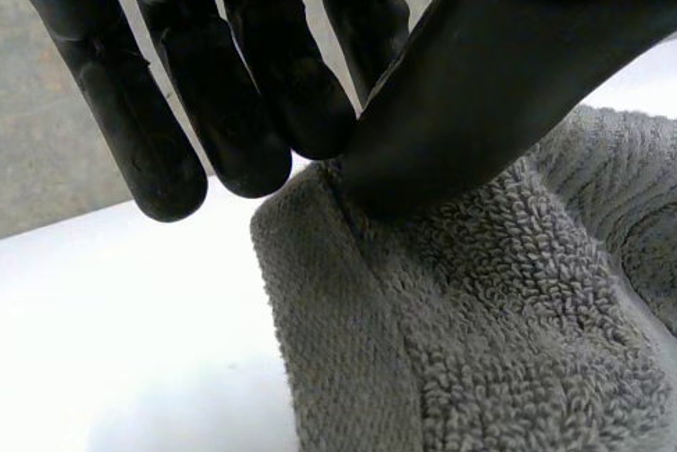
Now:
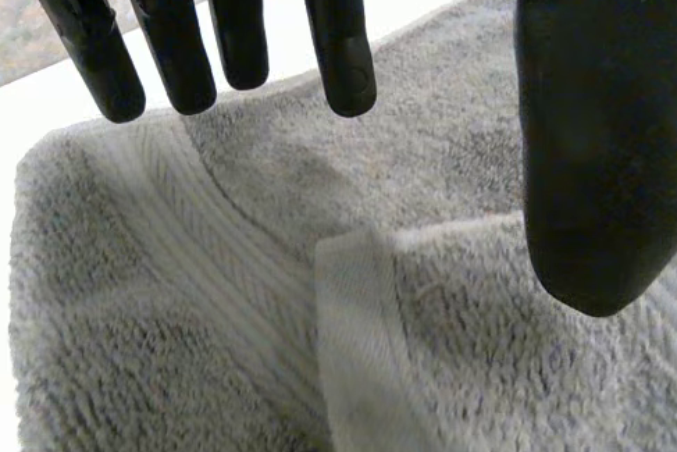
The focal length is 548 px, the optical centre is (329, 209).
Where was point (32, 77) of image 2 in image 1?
[124, 205]
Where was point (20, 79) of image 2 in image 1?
[115, 205]
